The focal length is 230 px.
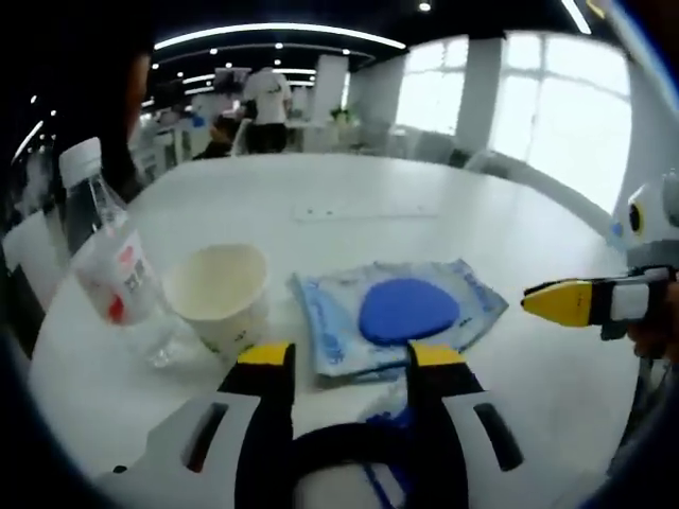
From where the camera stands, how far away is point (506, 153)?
1.966 m

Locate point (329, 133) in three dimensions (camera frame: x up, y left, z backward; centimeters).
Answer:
(156.6, 25.8, -273.8)

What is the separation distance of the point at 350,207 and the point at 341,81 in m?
5.854

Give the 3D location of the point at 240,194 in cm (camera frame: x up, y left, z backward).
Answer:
(11.7, 22.9, -42.9)

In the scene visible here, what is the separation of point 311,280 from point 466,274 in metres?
0.184

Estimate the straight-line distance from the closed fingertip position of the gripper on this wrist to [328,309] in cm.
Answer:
7.1

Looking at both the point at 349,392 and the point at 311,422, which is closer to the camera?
the point at 311,422

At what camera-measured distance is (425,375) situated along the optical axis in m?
0.074

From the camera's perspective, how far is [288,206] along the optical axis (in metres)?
0.397

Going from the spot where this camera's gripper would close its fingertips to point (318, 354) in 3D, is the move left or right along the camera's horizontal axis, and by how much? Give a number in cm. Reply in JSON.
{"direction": "left", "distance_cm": 1.9}

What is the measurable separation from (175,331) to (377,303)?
19.8cm

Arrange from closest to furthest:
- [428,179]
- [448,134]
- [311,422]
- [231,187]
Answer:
[311,422], [231,187], [428,179], [448,134]

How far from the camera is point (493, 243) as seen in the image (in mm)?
376

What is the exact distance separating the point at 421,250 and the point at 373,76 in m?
5.970

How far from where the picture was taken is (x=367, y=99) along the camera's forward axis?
4803mm

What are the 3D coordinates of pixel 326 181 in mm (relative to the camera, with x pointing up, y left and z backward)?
(170, 56, -546)

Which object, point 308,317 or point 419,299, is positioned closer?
point 308,317

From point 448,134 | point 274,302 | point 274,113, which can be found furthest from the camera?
point 448,134

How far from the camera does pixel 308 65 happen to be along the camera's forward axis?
14.739ft

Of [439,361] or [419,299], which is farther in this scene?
[419,299]

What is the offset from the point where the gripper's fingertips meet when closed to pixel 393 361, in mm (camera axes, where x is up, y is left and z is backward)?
(-37, -37, -35)

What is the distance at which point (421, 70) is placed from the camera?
2.964 m

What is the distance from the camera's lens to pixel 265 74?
1755mm

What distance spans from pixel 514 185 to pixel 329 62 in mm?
5427

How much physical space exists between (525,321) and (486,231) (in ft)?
0.841

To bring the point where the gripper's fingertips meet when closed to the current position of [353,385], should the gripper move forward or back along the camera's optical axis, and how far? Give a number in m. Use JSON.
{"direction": "forward", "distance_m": 0.024}

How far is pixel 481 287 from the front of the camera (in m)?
0.228
